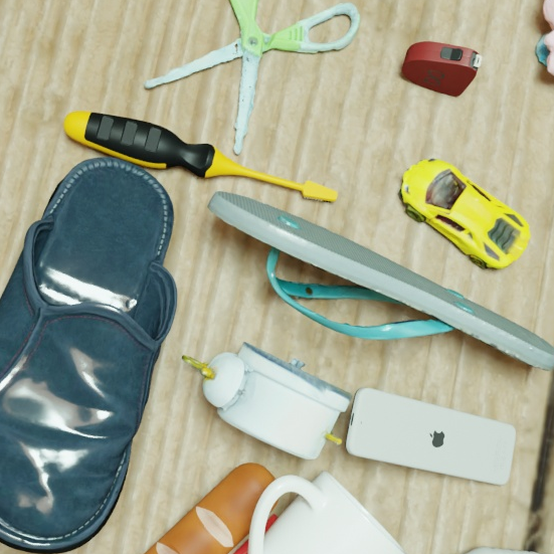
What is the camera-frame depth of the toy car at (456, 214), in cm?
69.0
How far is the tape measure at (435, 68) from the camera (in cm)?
68.6
